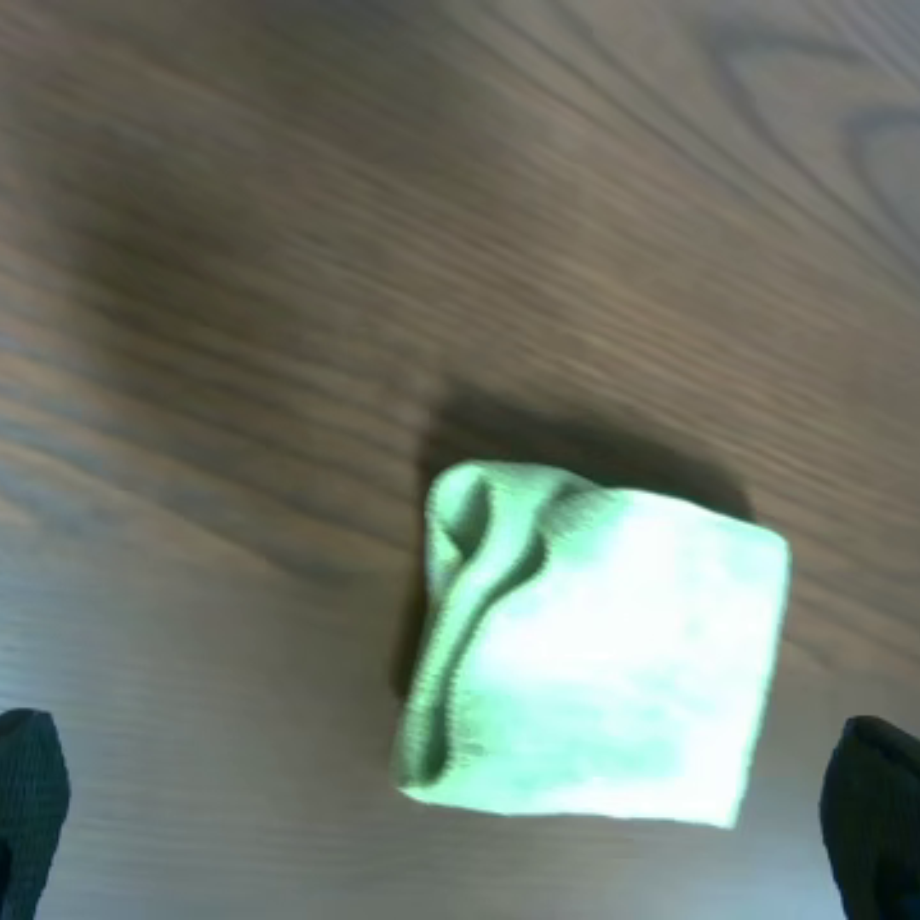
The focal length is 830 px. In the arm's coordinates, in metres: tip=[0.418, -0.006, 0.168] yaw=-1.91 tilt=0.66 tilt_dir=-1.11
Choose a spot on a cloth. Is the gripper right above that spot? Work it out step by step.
Cloth: pixel (609, 591)
Where the gripper would land: (151, 570)
Offset right in the image ≈ 0.138 m
Offset up in the image ≈ -0.007 m
Image right, in the arm's axes = (cos(yaw), sin(yaw)) = (cos(-1.91), sin(-1.91)) = (-0.333, -0.943)
Image up, in the arm's axes = (-sin(yaw), cos(yaw)) = (0.943, -0.333)
Move = offset right × image right + offset up × image up = 0.138 × (-0.333, -0.943) + (-0.007) × (0.943, -0.333) = (-0.053, -0.128) m
New position = tip + move = (0.418, -0.006) + (-0.053, -0.128) = (0.365, -0.134) m
Distance to move = √((-0.053)² + (-0.128)²) = 0.139 m
Lined up (within 0.02 m)? 0.139 ≥ 0.02, so no
